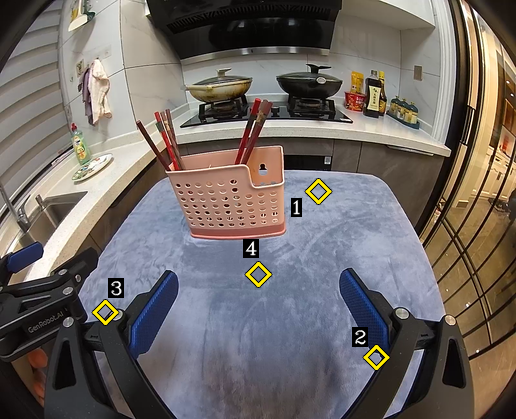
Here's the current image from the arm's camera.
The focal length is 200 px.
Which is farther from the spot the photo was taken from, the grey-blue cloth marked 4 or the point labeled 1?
the point labeled 1

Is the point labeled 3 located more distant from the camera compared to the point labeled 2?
yes

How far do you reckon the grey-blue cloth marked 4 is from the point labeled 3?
29.1 centimetres

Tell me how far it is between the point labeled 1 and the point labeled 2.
36.3 centimetres

